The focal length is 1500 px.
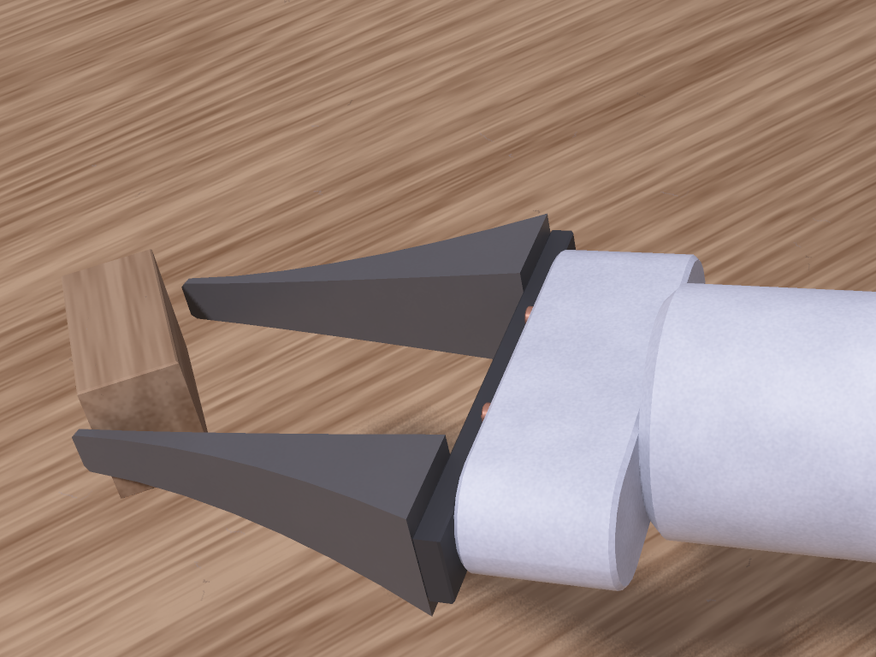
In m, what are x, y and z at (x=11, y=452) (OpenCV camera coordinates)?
(-0.174, 0.051, 0.612)

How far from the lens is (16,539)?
588 mm

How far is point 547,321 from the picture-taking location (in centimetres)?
33.6

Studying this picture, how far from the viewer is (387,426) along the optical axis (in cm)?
62.0

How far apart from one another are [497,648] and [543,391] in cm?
26.4

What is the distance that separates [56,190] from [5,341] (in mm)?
90

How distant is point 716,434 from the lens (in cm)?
29.4

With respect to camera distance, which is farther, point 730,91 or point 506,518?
point 730,91

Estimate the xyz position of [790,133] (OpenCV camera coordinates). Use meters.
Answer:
(0.171, -0.095, 0.725)

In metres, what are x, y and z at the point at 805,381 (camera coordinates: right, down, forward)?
(0.071, 0.010, 0.290)

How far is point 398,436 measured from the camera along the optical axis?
315mm

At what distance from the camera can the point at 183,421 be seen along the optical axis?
1.159 ft

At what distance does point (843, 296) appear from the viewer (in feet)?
0.997

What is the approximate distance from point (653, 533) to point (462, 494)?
30.3cm

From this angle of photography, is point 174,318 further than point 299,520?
Yes

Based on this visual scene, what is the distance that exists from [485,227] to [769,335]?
39.6cm

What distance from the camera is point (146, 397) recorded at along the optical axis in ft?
1.138

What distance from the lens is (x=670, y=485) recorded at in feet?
0.987

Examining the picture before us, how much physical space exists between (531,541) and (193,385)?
119 mm

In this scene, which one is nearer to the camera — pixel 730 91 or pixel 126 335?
pixel 126 335

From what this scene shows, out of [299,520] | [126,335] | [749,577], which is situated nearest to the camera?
[299,520]

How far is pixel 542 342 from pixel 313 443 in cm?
5.5

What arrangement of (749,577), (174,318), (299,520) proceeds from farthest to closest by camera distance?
(749,577)
(174,318)
(299,520)
